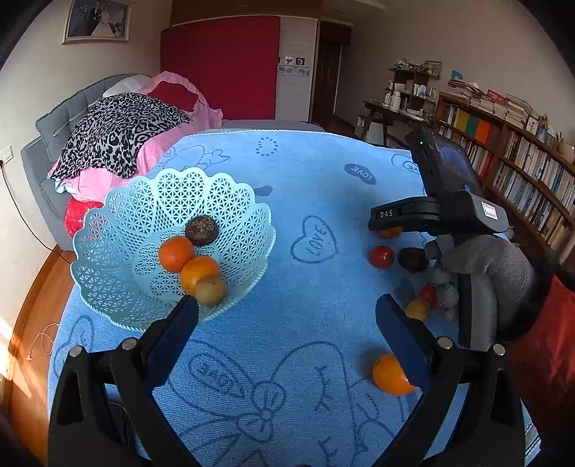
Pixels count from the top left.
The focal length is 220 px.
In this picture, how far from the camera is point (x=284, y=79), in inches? Approximately 112.6 in.
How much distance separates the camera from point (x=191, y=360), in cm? Approximately 15.3 cm.
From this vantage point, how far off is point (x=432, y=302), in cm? Approximately 19.7 cm.
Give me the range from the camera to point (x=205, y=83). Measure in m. Approximately 2.556 m.
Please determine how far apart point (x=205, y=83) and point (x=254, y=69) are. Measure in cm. Approximately 74.5 cm.
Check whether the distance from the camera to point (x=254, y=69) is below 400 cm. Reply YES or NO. YES.
